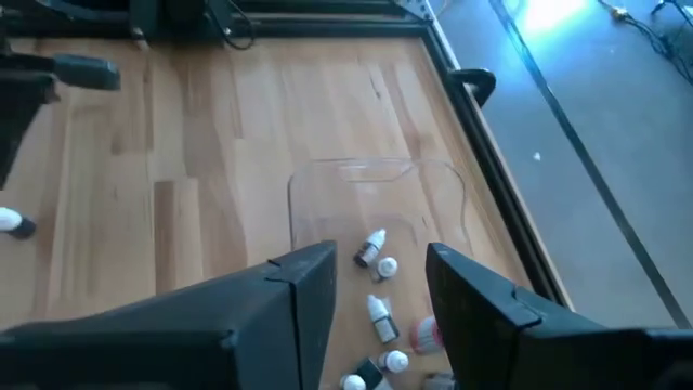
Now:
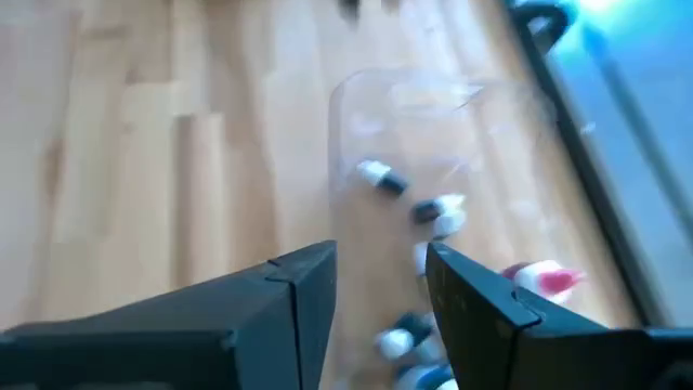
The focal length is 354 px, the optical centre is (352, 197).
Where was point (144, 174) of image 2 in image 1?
[129, 236]
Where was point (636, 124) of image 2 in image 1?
[583, 149]
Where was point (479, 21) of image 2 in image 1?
[420, 84]
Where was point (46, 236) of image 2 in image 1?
[40, 297]
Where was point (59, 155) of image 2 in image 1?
[51, 222]
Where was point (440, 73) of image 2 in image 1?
[387, 132]
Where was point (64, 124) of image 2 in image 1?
[55, 193]
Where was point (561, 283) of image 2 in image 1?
hidden
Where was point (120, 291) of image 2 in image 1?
hidden
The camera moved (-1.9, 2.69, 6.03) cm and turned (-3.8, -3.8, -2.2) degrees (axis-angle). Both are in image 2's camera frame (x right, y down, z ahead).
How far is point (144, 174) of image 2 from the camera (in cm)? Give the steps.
In image 1: (129, 236)
Lens distortion: small
Corrected for the turn = (129, 236) rotated by (3.8, 3.8, 2.2) degrees = (161, 204)
Shift in y = 204 - 174 = 30 px
Pixels from centre = 204 - 197 = 7 px
Depth = (focal length · move down - pixels from centre · move ahead) / shift = (354 · 2.69 - 7 · 6.03) / 30 = (952.26 - 42.21) / 30 = 910.05 / 30 = 30.3 cm
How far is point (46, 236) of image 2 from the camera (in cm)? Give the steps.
In image 1: (40, 297)
Lens distortion: small
Corrected for the turn = (40, 297) rotated by (3.8, 3.8, 2.2) degrees = (81, 257)
Shift in x = 81 - 46 = 35 px
Pixels from centre = 81 - 352 = -271 px
Depth = (focal length · move right - pixels from centre · move ahead) / shift = (354 · (-1.9) - (-271) · 6.03) / 35 = (-672.6 - (-1634.13)) / 35 = 961.53 / 35 = 27.5 cm
